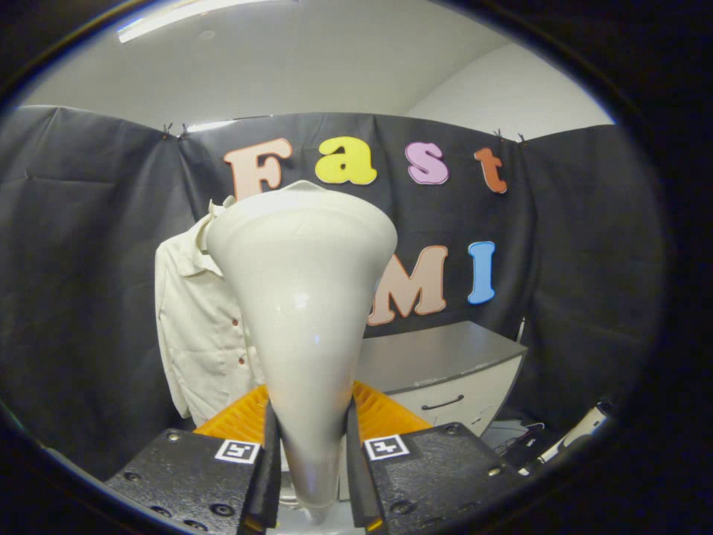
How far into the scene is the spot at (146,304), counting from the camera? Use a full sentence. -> The z-distance from the camera to the spot at (146,304) is 20.0 inches.
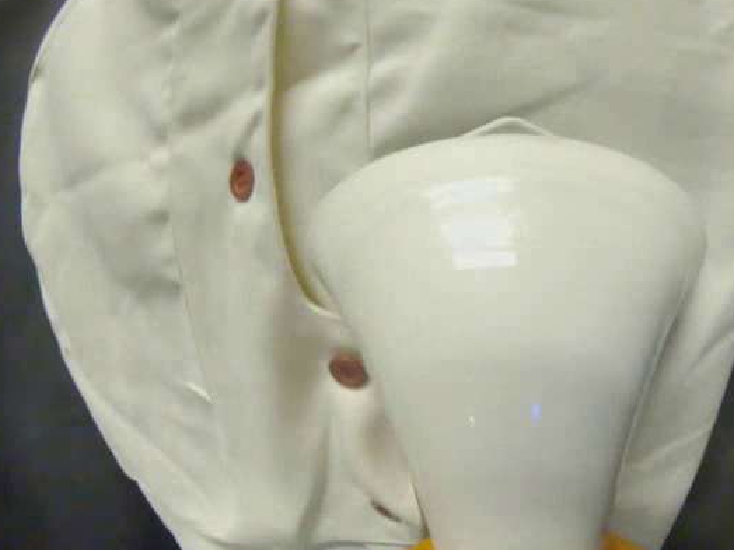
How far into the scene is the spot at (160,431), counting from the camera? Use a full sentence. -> The z-distance from the camera to the spot at (160,431) is 8.9 inches.
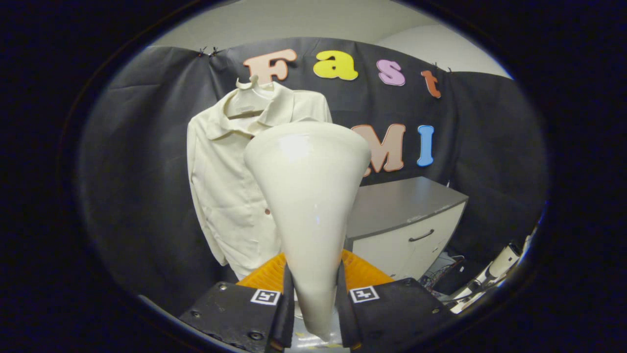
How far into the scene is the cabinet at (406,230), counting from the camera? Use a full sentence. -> The z-distance from the camera to the cabinet at (406,230) is 15.3 inches.
